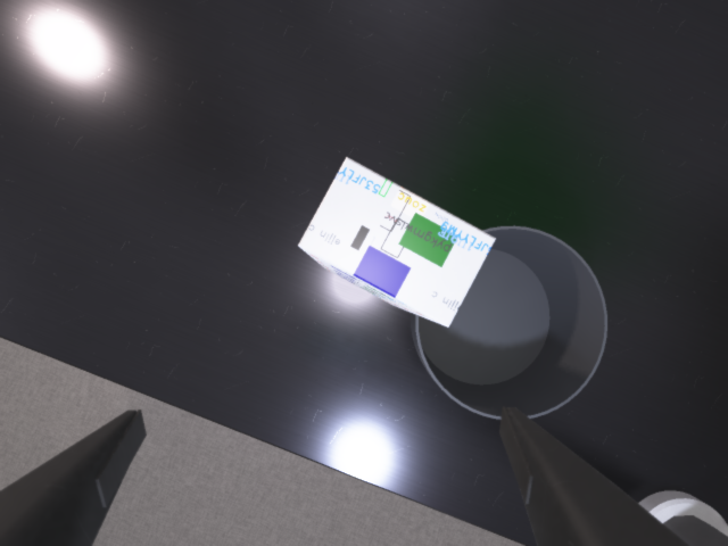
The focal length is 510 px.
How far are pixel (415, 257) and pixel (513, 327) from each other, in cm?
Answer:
28.6
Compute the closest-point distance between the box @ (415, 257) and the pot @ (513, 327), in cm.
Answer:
0.5
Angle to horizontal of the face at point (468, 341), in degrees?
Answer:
0
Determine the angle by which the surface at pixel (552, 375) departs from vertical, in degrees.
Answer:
6
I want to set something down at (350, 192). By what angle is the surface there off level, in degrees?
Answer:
0
